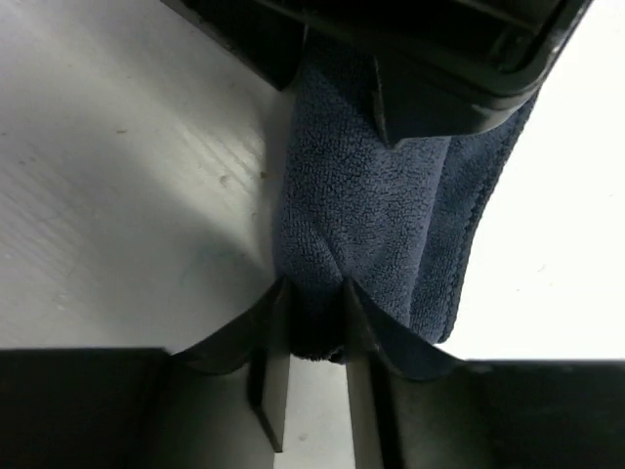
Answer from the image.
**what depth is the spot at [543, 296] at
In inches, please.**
I'd say 8.9 in.

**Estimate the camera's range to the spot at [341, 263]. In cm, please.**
The camera is 14.0 cm from the spot at [341, 263].

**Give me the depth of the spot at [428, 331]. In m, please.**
0.169 m.

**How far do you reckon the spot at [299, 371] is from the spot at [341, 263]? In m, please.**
approx 0.063 m

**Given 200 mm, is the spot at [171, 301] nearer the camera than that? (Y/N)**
Y

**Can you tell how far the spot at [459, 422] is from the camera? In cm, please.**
3.7 cm.

